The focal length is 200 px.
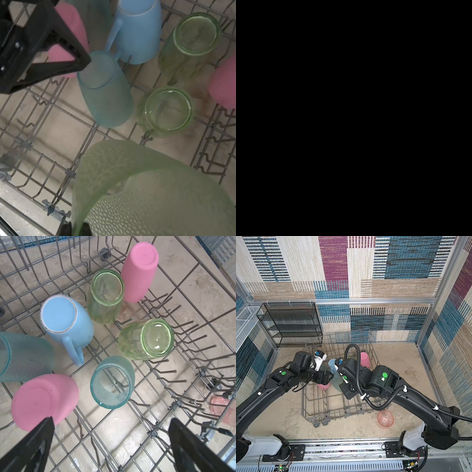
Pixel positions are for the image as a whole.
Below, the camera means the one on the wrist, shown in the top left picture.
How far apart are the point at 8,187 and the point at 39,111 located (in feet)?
0.508

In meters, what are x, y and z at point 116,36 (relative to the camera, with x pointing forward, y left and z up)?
(0.351, 0.006, 0.129)

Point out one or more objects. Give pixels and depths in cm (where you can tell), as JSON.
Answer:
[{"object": "yellow-green dimpled plastic tumbler", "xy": [162, 226]}, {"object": "bare tines", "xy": [39, 120], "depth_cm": 37.4}]

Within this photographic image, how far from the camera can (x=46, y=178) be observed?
14.40 inches

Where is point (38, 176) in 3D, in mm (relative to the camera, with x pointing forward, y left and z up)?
(371, 158, -108)

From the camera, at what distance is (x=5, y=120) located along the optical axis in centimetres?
37.8

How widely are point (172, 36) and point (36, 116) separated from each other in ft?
0.912

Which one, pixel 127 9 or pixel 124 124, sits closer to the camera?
pixel 127 9

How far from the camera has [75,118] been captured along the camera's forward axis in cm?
40.4

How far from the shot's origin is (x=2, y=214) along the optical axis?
1.135 feet

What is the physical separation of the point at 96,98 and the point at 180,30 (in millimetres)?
163

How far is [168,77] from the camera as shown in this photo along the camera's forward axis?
403mm

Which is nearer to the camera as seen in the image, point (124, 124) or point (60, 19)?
point (60, 19)

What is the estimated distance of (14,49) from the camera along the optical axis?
0.378 ft

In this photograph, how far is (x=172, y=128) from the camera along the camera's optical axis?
294 millimetres

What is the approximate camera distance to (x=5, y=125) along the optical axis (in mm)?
377

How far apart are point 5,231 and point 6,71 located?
35.4cm

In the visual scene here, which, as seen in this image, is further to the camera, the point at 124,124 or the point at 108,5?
the point at 124,124
